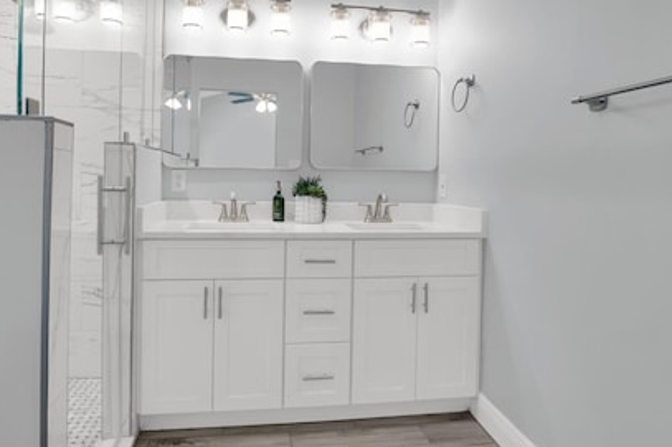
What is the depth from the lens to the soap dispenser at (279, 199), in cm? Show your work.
Edges: (278, 180), (278, 222)
True size across the view: about 22.7 cm
Size in the image = 222 - 180 = 42 px
Focal length: about 480 px
Depth = focal length * true size / size in the image = 480 * 22.7 / 42 = 259.4 cm
